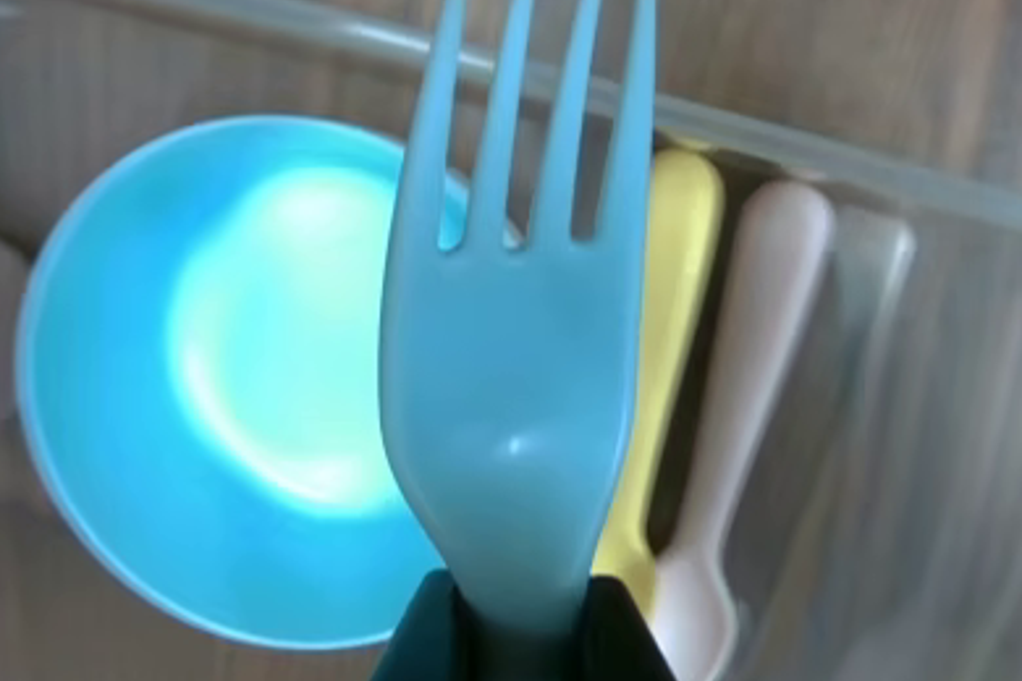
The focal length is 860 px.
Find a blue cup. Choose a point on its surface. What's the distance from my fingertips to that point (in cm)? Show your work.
Where the fingertips would meet: pixel (523, 608), depth ~ 9.5 cm
Blue cup: pixel (205, 289), depth ~ 22.2 cm
Ahead = object depth - fingertip depth = 22.2 - 9.5 = 12.7 cm
Right of the fingertips ~ -8.4 cm
Down from the fingertips ~ -3.8 cm
Total distance = sqrt(ahead**2 + right**2 + down**2) = sqrt(12.7**2 + (-8.4)**2 + (-3.8)**2) = 15.7 cm
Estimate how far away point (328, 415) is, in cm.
23.0
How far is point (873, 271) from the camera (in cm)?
22.9
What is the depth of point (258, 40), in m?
0.229
